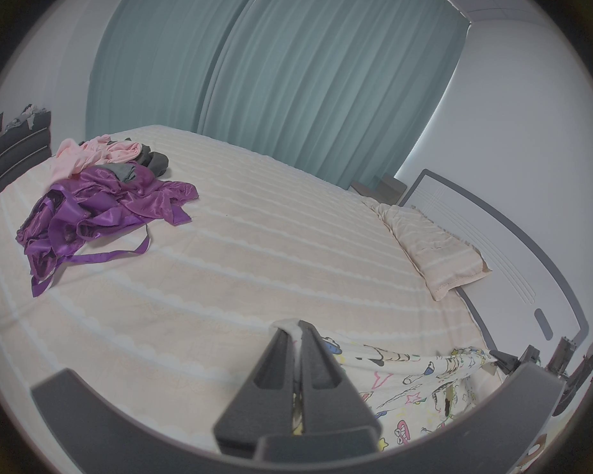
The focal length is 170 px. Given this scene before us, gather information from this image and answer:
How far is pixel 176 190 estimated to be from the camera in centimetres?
33.6

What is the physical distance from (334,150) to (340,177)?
0.253m

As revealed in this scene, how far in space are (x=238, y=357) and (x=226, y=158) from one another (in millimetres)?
780

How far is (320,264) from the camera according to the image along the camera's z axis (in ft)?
1.227

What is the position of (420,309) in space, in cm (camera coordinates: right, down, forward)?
(35.8, 20.8, 38.5)

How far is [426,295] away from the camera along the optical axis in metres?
0.458

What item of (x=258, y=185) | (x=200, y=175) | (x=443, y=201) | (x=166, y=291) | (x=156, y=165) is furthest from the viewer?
(x=443, y=201)

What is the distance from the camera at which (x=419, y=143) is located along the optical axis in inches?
45.20

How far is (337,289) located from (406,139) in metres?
1.623

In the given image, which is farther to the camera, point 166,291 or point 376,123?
point 376,123

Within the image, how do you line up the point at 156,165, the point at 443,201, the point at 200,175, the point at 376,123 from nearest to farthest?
the point at 156,165
the point at 200,175
the point at 443,201
the point at 376,123

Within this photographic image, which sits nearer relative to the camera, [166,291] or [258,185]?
[166,291]

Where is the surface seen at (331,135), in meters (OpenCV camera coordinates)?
(0.274, -0.798, 1.167)

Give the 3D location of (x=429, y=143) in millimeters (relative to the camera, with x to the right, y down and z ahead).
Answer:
(1112, -789, 1041)

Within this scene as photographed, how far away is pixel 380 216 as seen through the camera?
892 millimetres

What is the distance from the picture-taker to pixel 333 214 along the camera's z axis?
649 millimetres

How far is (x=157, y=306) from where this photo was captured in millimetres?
166

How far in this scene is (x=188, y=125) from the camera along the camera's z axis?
100.9 cm

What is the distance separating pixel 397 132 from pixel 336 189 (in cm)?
91.1

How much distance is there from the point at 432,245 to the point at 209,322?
2.871 ft

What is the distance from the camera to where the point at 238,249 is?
1.008 ft

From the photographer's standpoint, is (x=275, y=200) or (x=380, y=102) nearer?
(x=275, y=200)

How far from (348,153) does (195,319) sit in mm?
1481
